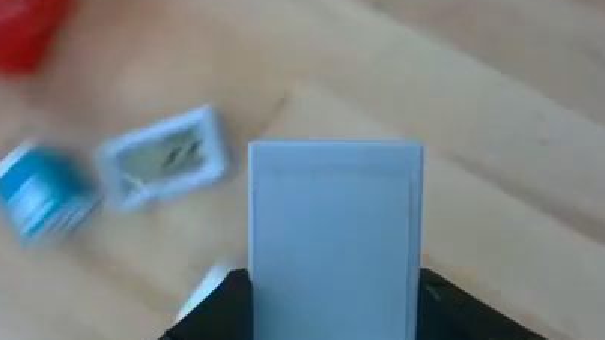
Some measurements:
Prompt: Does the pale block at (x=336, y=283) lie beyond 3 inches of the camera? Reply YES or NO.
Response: YES.

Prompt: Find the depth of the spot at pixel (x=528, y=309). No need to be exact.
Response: 9 inches.

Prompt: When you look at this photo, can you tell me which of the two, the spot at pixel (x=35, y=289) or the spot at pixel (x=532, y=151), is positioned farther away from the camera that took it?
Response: The spot at pixel (x=35, y=289).

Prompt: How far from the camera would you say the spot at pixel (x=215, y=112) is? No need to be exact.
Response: 10 inches.

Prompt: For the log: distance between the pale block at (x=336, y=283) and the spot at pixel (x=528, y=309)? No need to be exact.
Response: 6 inches.

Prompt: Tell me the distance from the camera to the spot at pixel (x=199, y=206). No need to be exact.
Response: 10 inches.

